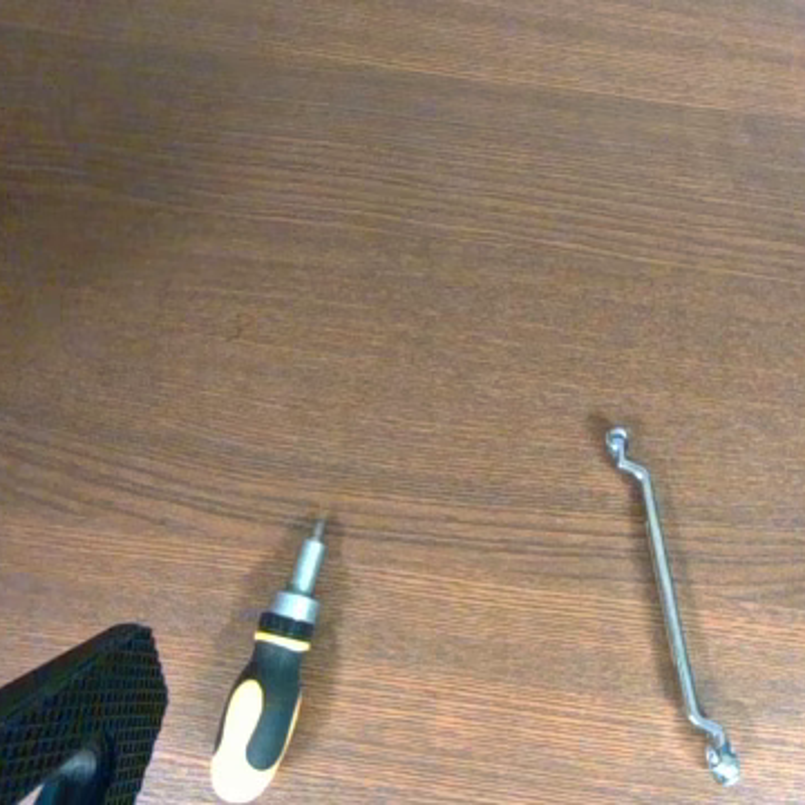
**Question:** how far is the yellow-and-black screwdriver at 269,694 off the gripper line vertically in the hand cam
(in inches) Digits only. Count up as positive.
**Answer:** -6.7

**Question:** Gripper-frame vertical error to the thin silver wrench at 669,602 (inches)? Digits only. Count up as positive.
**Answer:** -6.2

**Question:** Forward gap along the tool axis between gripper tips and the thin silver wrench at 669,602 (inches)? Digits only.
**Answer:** 7.5

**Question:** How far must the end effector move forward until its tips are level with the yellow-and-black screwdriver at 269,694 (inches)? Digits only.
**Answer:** 5.8

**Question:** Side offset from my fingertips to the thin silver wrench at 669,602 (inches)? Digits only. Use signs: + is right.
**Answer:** 2.9

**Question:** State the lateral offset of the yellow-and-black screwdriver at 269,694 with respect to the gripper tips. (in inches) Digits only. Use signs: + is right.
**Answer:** -3.9

